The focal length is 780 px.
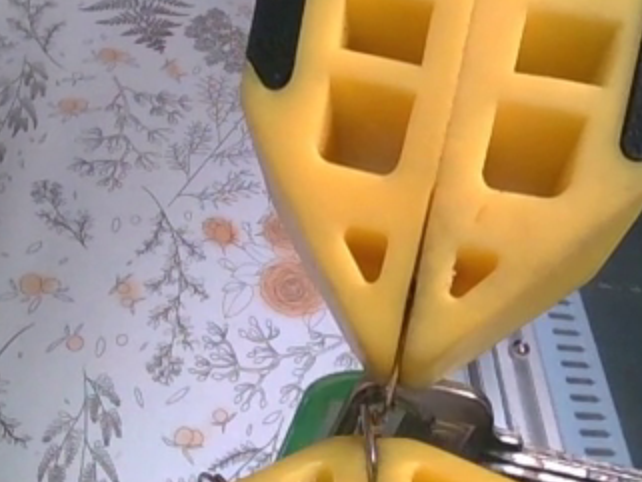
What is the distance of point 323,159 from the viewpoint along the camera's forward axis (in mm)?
91

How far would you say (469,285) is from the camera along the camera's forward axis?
9.2 cm

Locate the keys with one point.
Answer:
(581,475)

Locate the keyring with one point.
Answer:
(373, 435)

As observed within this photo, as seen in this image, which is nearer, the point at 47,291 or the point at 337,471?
the point at 337,471

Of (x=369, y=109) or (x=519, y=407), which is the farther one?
(x=519, y=407)

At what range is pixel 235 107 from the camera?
533mm

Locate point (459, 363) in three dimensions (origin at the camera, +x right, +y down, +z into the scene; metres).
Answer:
(0.017, 0.015, 0.096)

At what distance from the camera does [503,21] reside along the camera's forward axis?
0.087m

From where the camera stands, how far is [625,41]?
8.5cm

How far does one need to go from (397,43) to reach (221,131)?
1.407ft

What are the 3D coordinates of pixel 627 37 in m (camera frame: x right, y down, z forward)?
(0.035, -0.023, 0.085)

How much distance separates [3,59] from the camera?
51.3 centimetres

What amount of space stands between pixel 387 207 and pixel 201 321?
34.4 centimetres

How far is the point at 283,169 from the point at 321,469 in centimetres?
3.4

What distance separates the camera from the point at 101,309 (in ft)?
1.358

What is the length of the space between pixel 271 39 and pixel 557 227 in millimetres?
40

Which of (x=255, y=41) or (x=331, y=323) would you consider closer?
(x=255, y=41)

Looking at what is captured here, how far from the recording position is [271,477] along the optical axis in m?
0.083
